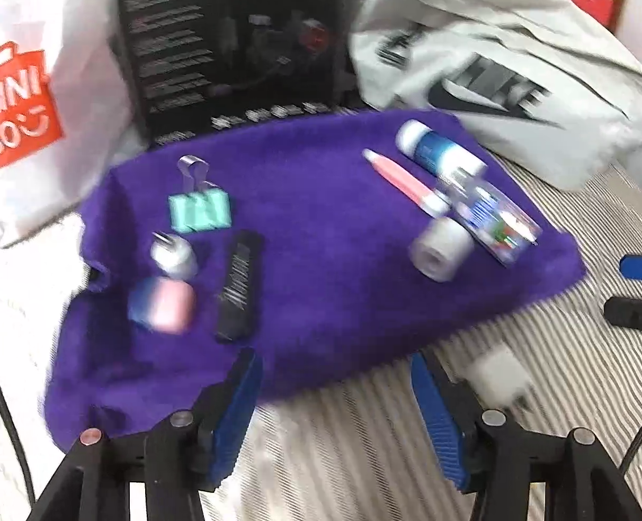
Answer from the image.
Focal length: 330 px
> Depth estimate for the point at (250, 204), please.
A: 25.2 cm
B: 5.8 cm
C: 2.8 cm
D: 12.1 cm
A
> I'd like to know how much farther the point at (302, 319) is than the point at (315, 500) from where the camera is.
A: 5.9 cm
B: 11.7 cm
A
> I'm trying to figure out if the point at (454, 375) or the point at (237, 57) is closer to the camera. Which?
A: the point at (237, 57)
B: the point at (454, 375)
B
